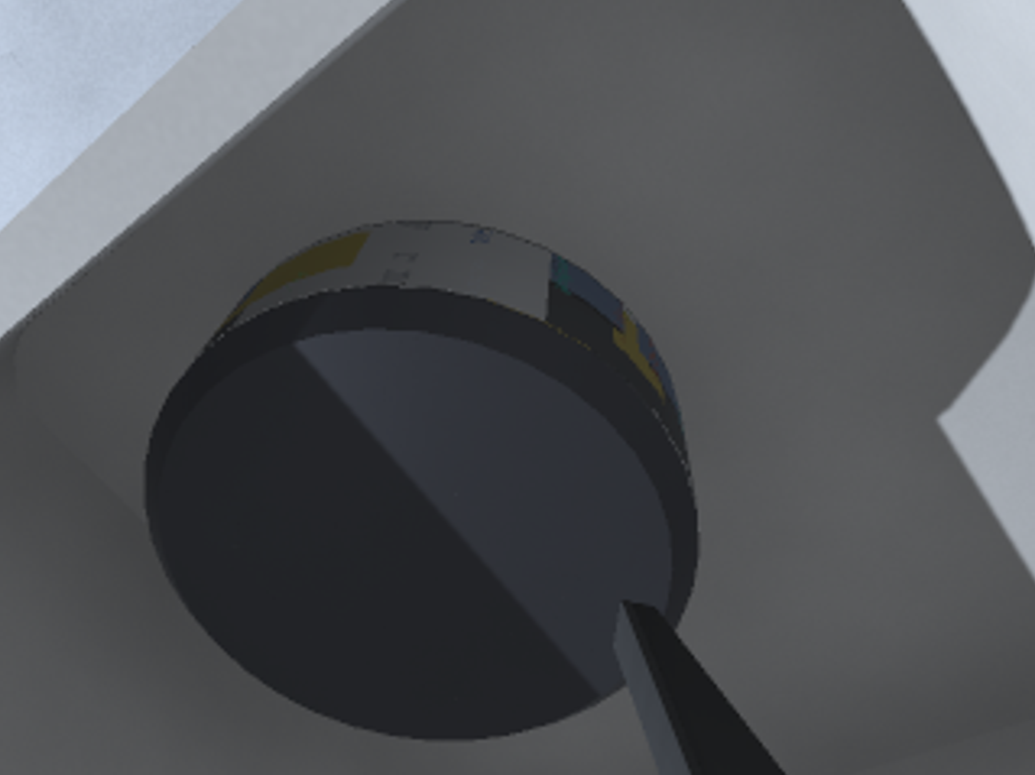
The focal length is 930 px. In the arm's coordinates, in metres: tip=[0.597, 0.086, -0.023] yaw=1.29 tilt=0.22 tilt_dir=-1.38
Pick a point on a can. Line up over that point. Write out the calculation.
Can: at (426, 481)
Where the gripper would land: (318, 519)
Offset right in the image ~ 0.016 m
Offset up in the image ~ 0.010 m
Image right, in the arm's axes = (cos(yaw), sin(yaw)) = (cos(1.29), sin(1.29)) = (0.277, 0.961)
Image up, in the arm's axes = (-sin(yaw), cos(yaw)) = (-0.961, 0.277)
Move = offset right * image right + offset up * image up = 0.016 * (0.277, 0.961) + 0.010 * (-0.961, 0.277) = (-0.005, 0.018) m
Target = tip + move = (0.597, 0.086) + (-0.005, 0.018) = (0.592, 0.104) m
Distance to move = sqrt((-0.005)**2 + 0.018**2) = 0.019 m
Lined up to begin with (within 0.02 m)? 0.019 < 0.02, so yes
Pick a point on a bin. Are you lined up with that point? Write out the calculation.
Bin: at (887, 358)
Where the gripper would land: (318, 519)
Offset right in the image ~ 0.083 m
Offset up in the image ~ 0.020 m
Image right, in the arm's axes = (cos(yaw), sin(yaw)) = (cos(1.29), sin(1.29)) = (0.277, 0.961)
Image up, in the arm's axes = (-sin(yaw), cos(yaw)) = (-0.961, 0.277)
Move = offset right * image right + offset up * image up = 0.083 * (0.277, 0.961) + 0.020 * (-0.961, 0.277) = (0.004, 0.085) m
Target = tip + move = (0.597, 0.086) + (0.004, 0.085) = (0.601, 0.171) m
Distance to move = sqrt(0.004**2 + 0.085**2) = 0.085 m
Lined up (within 0.02 m)? 0.085 >= 0.02, so no
